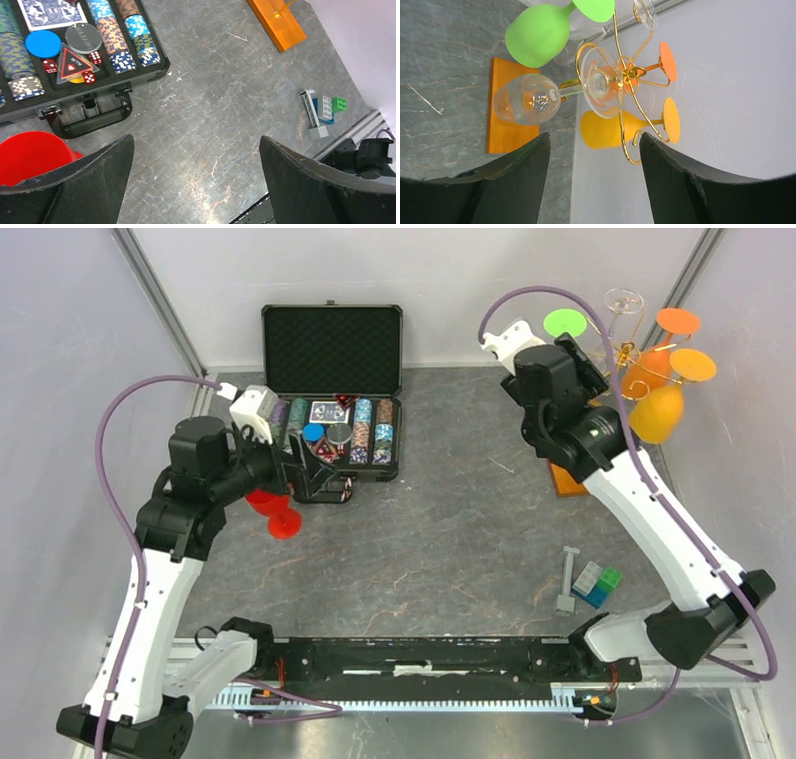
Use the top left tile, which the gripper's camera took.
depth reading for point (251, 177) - 49.7 cm
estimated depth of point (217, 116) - 50.6 cm
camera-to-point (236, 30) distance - 59.4 cm
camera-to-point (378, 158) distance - 46.8 cm
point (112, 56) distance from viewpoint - 39.1 cm
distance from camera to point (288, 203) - 9.9 cm
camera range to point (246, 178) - 49.1 cm
